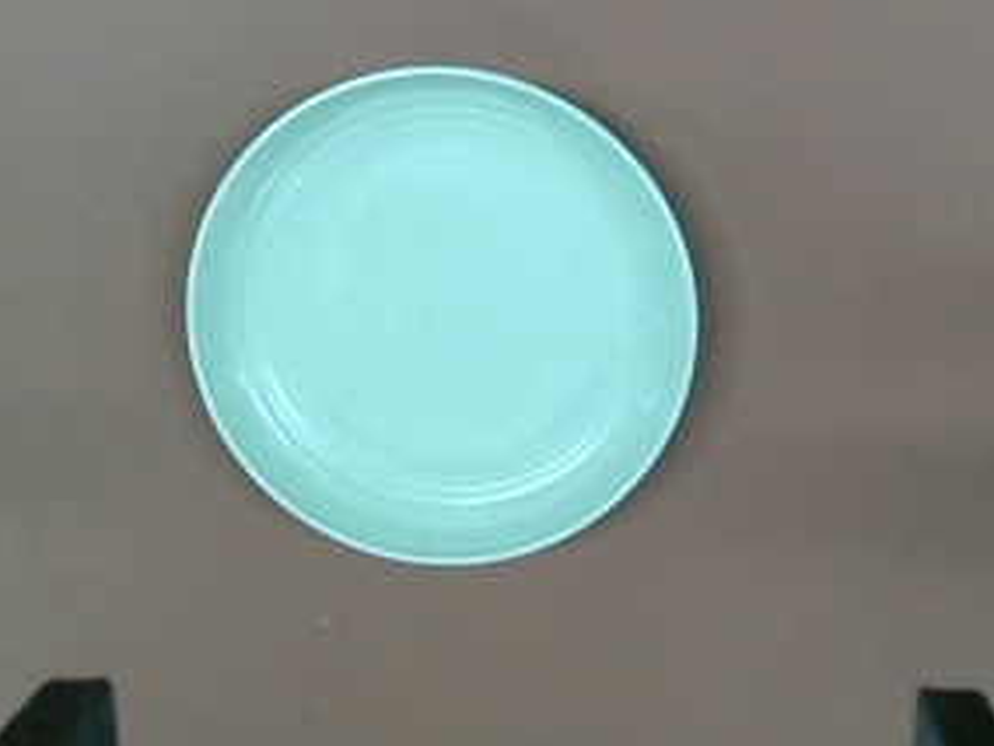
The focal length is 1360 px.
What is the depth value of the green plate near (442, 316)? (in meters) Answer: 0.545
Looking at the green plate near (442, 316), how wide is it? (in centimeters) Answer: 20.0
